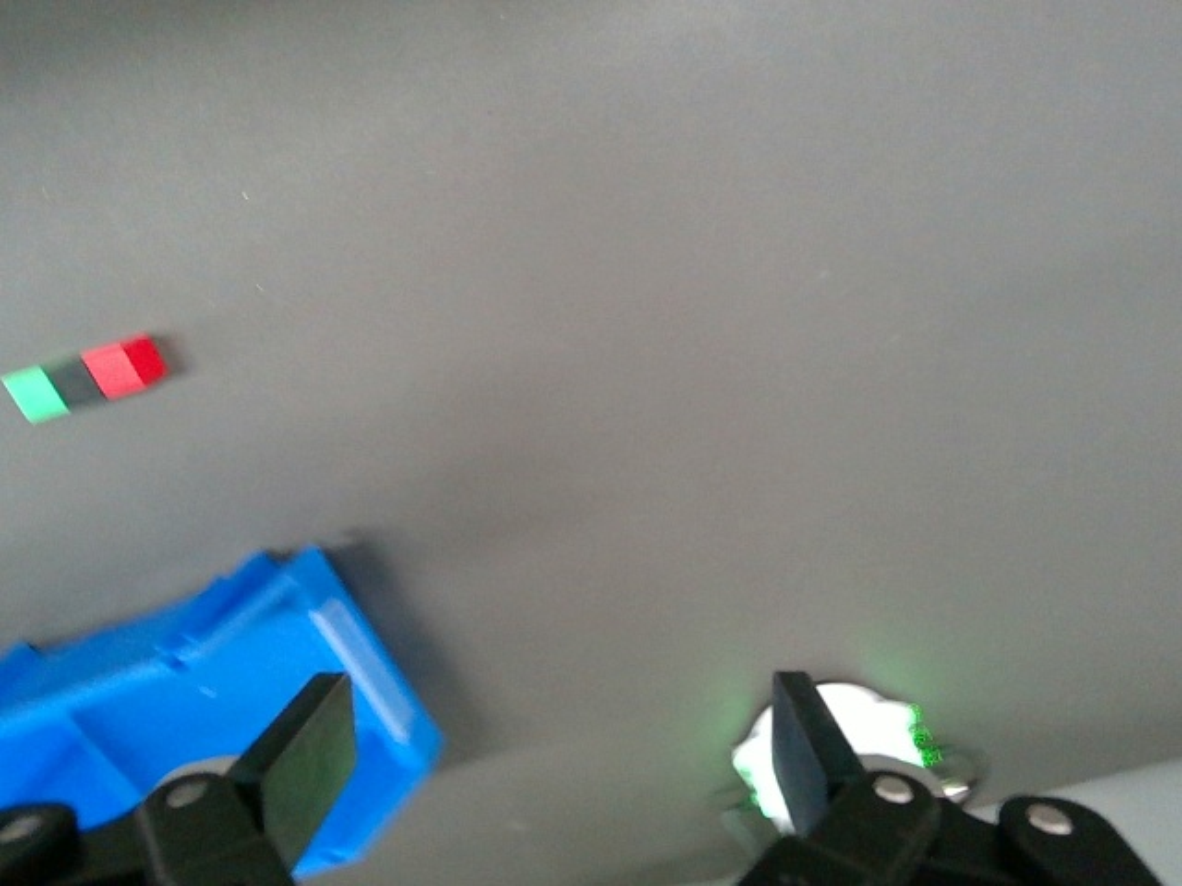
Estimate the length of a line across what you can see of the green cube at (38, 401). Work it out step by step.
True span ≈ 4.1 cm
Edges: (20, 371), (49, 418)
Span in the image = √((49 - 20)² + (418 - 371)²) = 55 px
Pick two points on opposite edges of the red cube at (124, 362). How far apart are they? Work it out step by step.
True span ≈ 3.8 cm
Edges: (118, 344), (134, 391)
Span in the image = √((134 - 118)² + (391 - 344)²) = 50 px
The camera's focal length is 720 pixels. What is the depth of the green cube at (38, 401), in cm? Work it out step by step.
Distance from the camera = focal length · true span / span in the image = 720 · 4.1 / 55 = 53.7 cm
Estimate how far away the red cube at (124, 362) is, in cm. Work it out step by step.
Distance from the camera = focal length · true span / span in the image = 720 · 3.8 / 50 = 54.7 cm
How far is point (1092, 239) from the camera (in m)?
0.578
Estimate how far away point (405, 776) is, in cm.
67.3
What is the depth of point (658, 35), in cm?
50.8
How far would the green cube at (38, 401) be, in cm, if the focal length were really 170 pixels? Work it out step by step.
Distance from the camera = focal length · true span / span in the image = 170 · 4.1 / 55 = 12.7 cm
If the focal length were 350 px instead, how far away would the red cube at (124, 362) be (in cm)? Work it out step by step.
Distance from the camera = focal length · true span / span in the image = 350 · 3.8 / 50 = 26.6 cm
